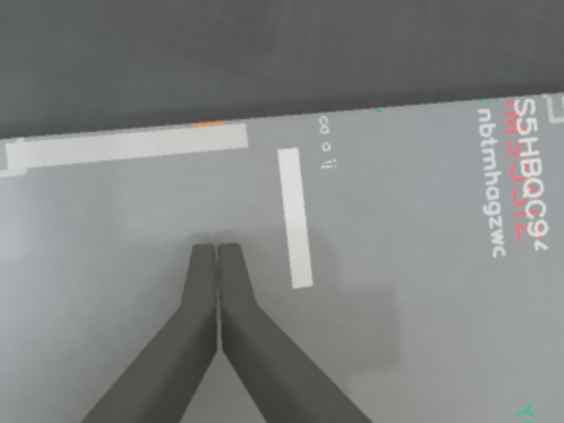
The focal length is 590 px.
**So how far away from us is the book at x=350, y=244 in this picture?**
0.136 m

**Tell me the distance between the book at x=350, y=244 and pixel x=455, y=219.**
0.028 m

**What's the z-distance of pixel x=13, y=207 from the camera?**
0.111 m

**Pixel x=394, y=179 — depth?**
0.140 m

